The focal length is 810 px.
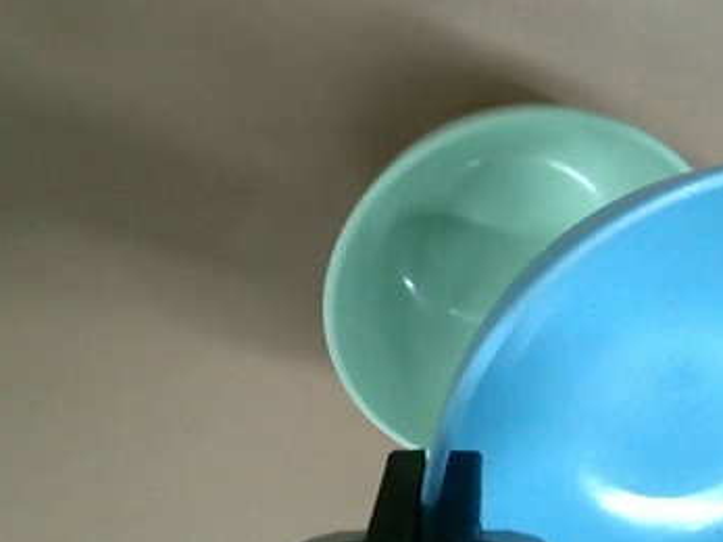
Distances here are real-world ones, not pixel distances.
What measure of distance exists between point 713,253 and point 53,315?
0.251 m

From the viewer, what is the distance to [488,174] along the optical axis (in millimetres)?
288

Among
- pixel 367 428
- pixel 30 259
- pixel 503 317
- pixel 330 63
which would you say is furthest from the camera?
pixel 367 428

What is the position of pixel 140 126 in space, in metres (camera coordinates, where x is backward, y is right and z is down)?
(-0.289, -0.075, -0.051)

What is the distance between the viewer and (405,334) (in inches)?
12.15

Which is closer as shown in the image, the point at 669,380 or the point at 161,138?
the point at 669,380

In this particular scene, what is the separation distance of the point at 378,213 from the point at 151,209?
0.094m

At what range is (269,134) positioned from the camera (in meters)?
0.291

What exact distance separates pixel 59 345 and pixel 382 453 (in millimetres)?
137

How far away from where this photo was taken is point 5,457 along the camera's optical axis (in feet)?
1.174

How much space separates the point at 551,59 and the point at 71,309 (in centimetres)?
20.1

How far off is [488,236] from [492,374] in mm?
138

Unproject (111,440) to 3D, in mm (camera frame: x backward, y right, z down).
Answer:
(-355, -100, 68)

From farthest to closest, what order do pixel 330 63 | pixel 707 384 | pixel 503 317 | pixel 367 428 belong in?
pixel 367 428, pixel 330 63, pixel 707 384, pixel 503 317

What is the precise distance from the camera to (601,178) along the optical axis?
28.2 centimetres

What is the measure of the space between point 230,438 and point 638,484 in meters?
0.209

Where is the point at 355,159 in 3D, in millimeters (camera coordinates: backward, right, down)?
(-295, -2, -41)

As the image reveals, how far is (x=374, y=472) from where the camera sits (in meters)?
0.365

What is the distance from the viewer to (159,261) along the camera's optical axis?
315 mm

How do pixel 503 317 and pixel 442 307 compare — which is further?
pixel 442 307

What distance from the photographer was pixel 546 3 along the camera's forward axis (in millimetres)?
267

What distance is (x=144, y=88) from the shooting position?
0.928ft

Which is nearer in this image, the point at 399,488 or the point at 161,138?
the point at 399,488
